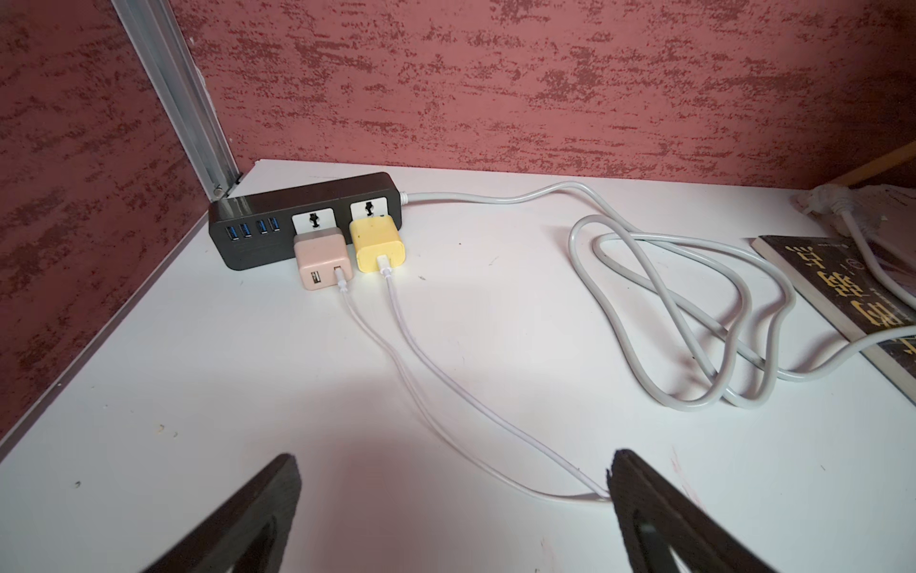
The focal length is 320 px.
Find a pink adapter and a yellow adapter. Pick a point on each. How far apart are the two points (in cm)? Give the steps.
Pink adapter: at (321, 260), depth ≈ 26.6 cm
Yellow adapter: at (379, 246), depth ≈ 28.3 cm
Difference across the image ≈ 4.6 cm
Depth difference = 28.3 − 26.6 = 1.7 cm
Distance = √(difference across the image² + depth difference²) = √(4.6² + 1.7²) = 4.9 cm
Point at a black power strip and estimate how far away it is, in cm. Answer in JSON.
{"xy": [307, 218], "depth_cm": 28.2}
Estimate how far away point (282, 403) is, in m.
0.21
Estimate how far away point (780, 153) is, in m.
0.42
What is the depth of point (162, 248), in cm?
36.0
